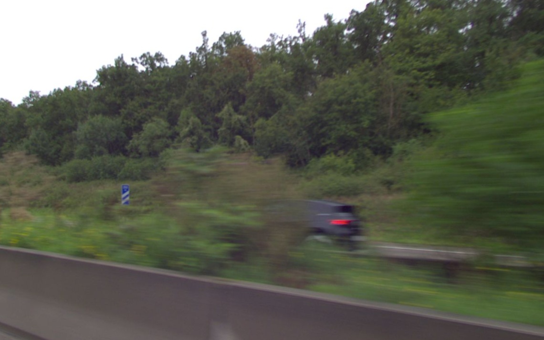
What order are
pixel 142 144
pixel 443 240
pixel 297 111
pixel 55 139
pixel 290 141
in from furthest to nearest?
pixel 55 139 → pixel 142 144 → pixel 297 111 → pixel 290 141 → pixel 443 240

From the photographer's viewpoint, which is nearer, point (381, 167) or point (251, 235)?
point (251, 235)

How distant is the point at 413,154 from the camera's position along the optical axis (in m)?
33.9

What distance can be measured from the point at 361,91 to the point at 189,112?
21438 mm

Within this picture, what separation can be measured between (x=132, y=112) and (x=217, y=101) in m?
14.0

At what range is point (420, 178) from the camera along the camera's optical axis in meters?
4.73

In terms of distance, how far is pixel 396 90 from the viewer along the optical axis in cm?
4018

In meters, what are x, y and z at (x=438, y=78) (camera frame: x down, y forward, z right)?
(-7.65, 43.79, 14.21)

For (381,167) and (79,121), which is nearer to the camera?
(381,167)

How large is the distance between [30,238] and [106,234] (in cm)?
187

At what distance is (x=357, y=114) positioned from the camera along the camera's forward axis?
1525 inches

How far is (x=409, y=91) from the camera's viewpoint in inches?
1539

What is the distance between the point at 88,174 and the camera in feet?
161

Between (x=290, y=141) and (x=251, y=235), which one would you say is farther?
(x=290, y=141)

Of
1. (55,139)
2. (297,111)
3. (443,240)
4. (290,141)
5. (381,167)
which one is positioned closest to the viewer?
(443,240)

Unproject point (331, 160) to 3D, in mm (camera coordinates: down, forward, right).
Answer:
(-719, 40040, 4751)

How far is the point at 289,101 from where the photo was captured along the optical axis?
4456cm

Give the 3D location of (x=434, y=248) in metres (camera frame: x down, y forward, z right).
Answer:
(0.69, 4.50, 1.44)

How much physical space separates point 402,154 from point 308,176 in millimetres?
8139

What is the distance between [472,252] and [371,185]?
25.6 metres

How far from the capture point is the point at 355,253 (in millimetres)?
3954

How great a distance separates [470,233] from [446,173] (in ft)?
2.46

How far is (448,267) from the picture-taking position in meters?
4.44
